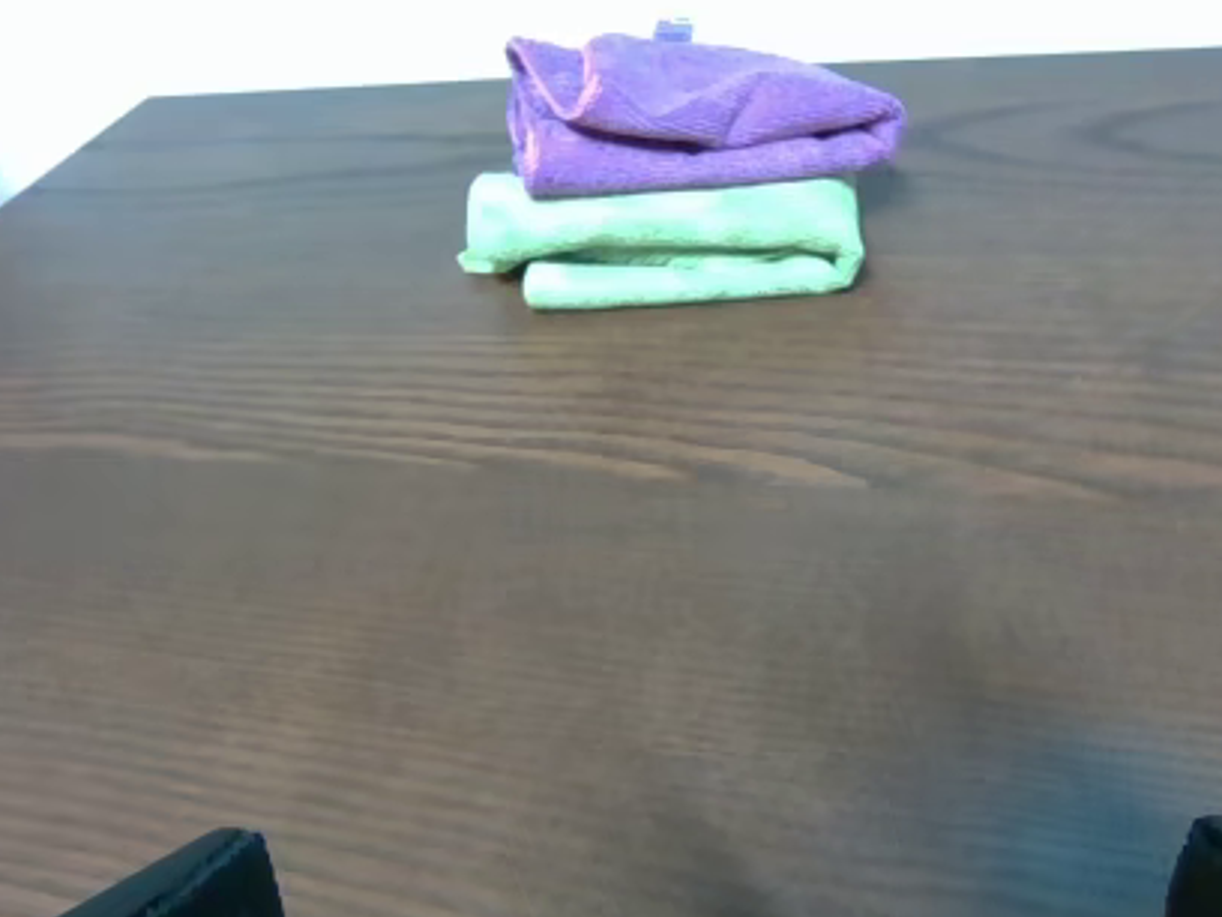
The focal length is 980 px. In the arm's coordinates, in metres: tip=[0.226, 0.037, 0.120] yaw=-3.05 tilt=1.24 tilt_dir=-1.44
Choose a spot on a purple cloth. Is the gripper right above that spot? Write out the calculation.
Purple cloth: at (642, 115)
Going straight down, the gripper lands: below the picture
Offset right in the picture ~ -0.030 m
Offset up in the picture ~ 0.324 m
Picture right, in the arm's axes = (cos(yaw), sin(yaw)) = (cos(-3.05), sin(-3.05)) = (-0.996, -0.091)
Picture up, in the arm's axes = (-sin(yaw), cos(yaw)) = (0.091, -0.996)
Move = offset right * picture right + offset up * picture up = -0.030 * (-0.996, -0.091) + 0.324 * (0.091, -0.996) = (0.059, -0.320) m
Goal = tip + move = (0.226, 0.037) + (0.059, -0.320) = (0.285, -0.283) m
Length of the move = sqrt(0.059**2 + (-0.320)**2) = 0.325 m
Lined up (within 0.02 m)? 0.325 >= 0.02, so no
